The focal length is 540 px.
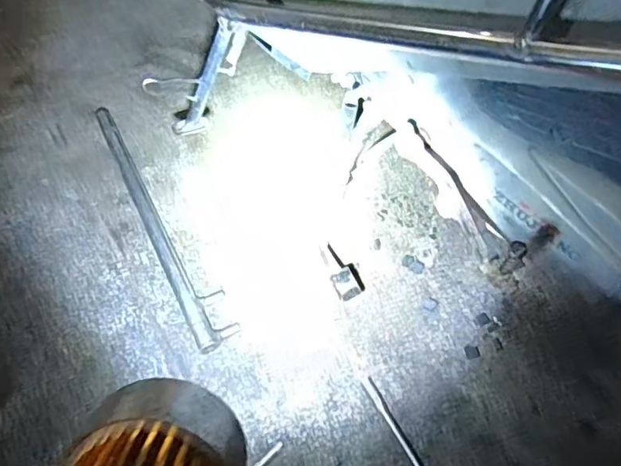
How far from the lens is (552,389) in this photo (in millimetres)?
654

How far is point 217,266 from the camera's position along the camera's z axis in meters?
0.766

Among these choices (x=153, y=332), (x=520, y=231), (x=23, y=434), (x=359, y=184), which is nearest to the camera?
(x=520, y=231)

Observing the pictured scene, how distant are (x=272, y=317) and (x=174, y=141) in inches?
15.09

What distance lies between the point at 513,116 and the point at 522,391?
1.290ft

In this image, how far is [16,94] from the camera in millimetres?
1036

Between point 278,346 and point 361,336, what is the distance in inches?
4.23

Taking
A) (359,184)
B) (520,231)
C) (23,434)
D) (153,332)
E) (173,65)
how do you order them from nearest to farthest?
(520,231) → (23,434) → (153,332) → (359,184) → (173,65)

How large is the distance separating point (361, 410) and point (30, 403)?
395mm

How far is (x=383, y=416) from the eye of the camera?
24.88 inches

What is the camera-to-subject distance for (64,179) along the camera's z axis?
88.6 cm

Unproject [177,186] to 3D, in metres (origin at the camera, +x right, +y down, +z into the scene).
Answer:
(-0.210, -0.073, 0.860)

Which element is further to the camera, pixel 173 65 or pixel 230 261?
pixel 173 65

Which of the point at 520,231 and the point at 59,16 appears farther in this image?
the point at 59,16

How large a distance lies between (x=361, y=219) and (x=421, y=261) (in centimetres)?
11.3

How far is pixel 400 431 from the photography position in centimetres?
62.4

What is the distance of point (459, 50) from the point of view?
1.062 ft

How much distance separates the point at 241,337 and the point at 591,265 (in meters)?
0.430

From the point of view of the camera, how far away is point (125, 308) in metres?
0.735

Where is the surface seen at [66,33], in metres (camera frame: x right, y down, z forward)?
(-0.503, -0.411, 1.133)

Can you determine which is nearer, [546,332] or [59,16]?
[546,332]

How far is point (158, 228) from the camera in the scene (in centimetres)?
79.7

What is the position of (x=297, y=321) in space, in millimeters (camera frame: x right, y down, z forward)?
(-18, 117, 713)
